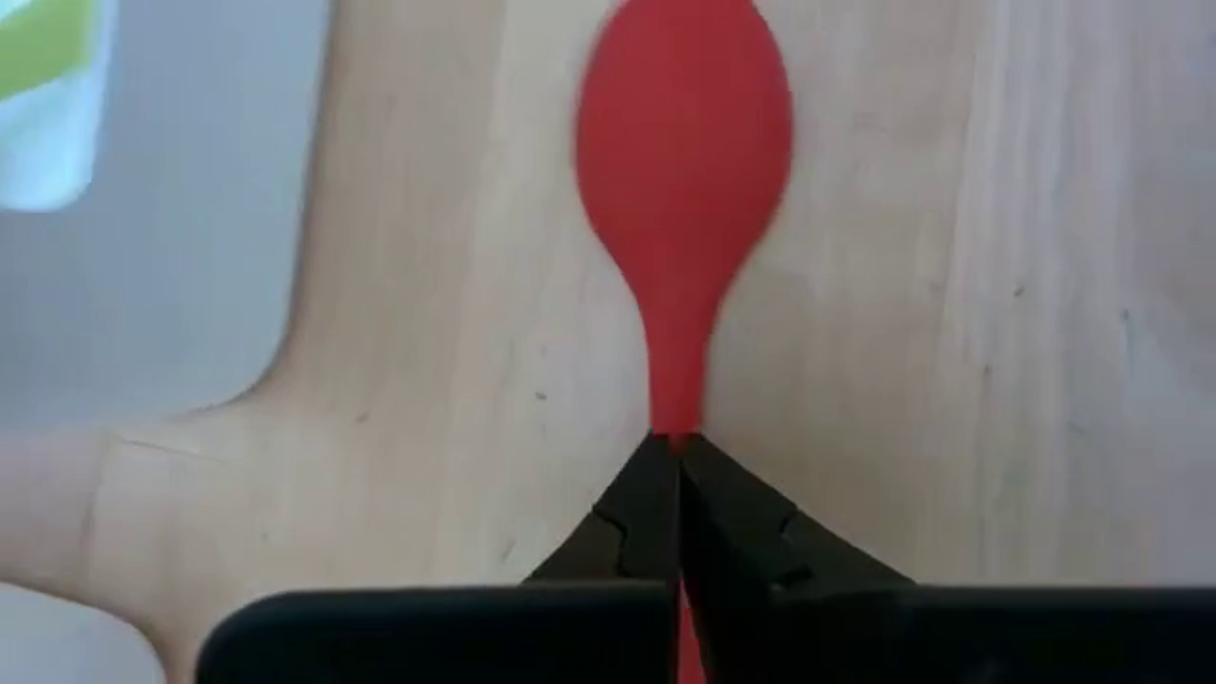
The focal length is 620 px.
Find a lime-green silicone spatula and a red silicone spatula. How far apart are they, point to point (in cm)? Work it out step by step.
Lime-green silicone spatula: at (44, 56), depth ≈ 14.3 cm
Red silicone spatula: at (686, 111), depth ≈ 11.6 cm
Difference across the image ≈ 15.0 cm
Depth difference = 14.3 − 11.6 = 2.7 cm
Total distance = √(difference across the image² + depth difference²) = √(15.0² + 2.7²) = 15.2 cm
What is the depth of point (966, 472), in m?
0.105
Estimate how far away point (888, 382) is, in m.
0.109
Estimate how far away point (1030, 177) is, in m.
0.105
